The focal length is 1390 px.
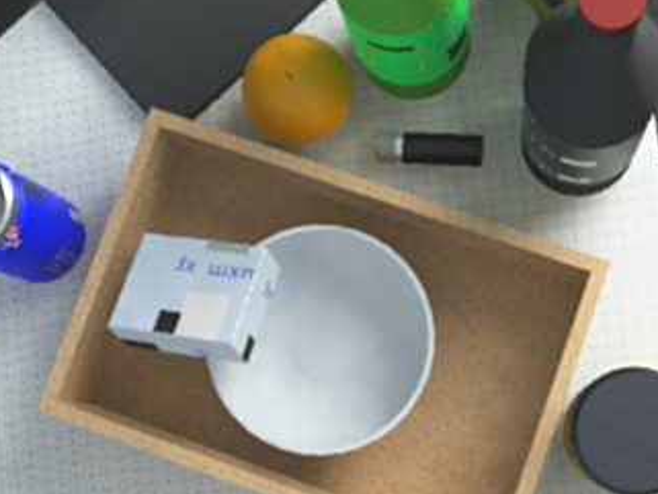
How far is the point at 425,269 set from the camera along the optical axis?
0.912 m

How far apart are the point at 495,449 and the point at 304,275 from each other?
0.167m

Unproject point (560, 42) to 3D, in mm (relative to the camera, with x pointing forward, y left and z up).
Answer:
(693, -116, 102)

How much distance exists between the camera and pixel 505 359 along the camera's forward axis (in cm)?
89.7

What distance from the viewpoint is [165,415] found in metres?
0.920

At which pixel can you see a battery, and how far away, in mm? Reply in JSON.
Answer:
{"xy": [429, 148], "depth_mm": 904}

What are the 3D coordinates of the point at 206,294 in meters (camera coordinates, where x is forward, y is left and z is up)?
(0.836, 0.074, -0.028)

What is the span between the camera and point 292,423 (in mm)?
886

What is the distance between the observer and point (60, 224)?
88.8 cm

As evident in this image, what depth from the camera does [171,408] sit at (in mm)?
920

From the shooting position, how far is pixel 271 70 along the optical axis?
879mm

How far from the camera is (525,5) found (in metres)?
0.931
